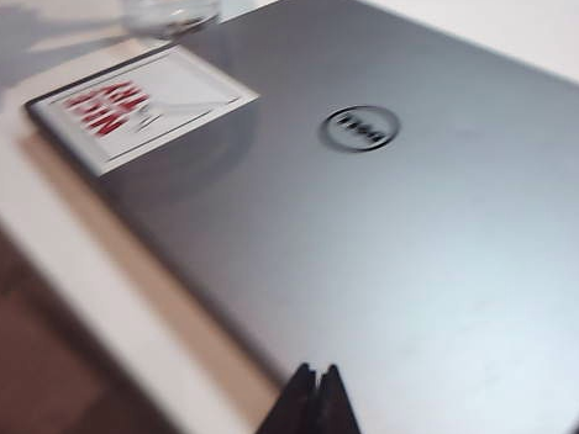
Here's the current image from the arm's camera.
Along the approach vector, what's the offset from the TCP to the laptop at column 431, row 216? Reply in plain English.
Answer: About 134 mm, forward only.
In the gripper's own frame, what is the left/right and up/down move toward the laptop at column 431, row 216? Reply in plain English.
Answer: It's 31 mm right and 61 mm down.
